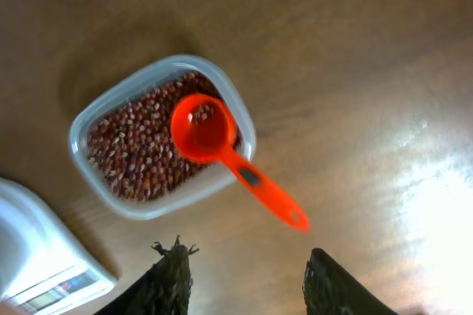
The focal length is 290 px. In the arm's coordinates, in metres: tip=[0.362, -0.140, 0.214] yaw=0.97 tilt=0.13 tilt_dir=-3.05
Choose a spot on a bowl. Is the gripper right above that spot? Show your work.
Bowl: pixel (165, 70)
Going straight down, the gripper lands at: (270, 123)
Error right in the picture ≈ -0.083 m
Error up in the picture ≈ 0.056 m
Picture right, in the arm's axes = (cos(yaw), sin(yaw)) = (cos(0.97), sin(0.97)) = (0.565, 0.825)
Picture up, in the arm's axes = (-sin(yaw), cos(yaw)) = (-0.825, 0.565)
Move = error right * picture right + error up * picture up = -0.083 * (0.565, 0.825) + 0.056 * (-0.825, 0.565) = (-0.093, -0.037) m
New position = tip + move = (0.362, -0.140) + (-0.093, -0.037) = (0.269, -0.177) m
Length of the move = sqrt((-0.093)^2 + (-0.037)^2) = 0.100 m
Lined up (within 0.02 m)? 0.100 >= 0.02, so no
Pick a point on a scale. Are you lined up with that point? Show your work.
Scale: pixel (48, 276)
Going straight down, the gripper lands at: (270, 123)
Error right in the picture ≈ -0.299 m
Error up in the picture ≈ -0.220 m
Picture right, in the arm's axes = (cos(yaw), sin(yaw)) = (cos(0.97), sin(0.97)) = (0.565, 0.825)
Picture up, in the arm's axes = (-sin(yaw), cos(yaw)) = (-0.825, 0.565)
Move = error right * picture right + error up * picture up = -0.299 * (0.565, 0.825) + (-0.220) * (-0.825, 0.565) = (0.013, -0.371) m
New position = tip + move = (0.362, -0.140) + (0.013, -0.371) = (0.375, -0.511) m
Length of the move = sqrt(0.013^2 + (-0.371)^2) = 0.371 m
Lined up (within 0.02 m)? 0.371 >= 0.02, so no
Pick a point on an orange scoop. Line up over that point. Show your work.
Orange scoop: pixel (204, 136)
Going straight down, the gripper lands at: (270, 123)
Error right in the picture ≈ -0.059 m
Error up in the picture ≈ -0.003 m
Picture right, in the arm's axes = (cos(yaw), sin(yaw)) = (cos(0.97), sin(0.97)) = (0.565, 0.825)
Picture up, in the arm's axes = (-sin(yaw), cos(yaw)) = (-0.825, 0.565)
Move = error right * picture right + error up * picture up = -0.059 * (0.565, 0.825) + (-0.003) * (-0.825, 0.565) = (-0.031, -0.050) m
New position = tip + move = (0.362, -0.140) + (-0.031, -0.050) = (0.331, -0.190) m
Length of the move = sqrt((-0.031)^2 + (-0.050)^2) = 0.059 m
Lined up to begin with (within 0.02 m)? 0.059 >= 0.02, so no
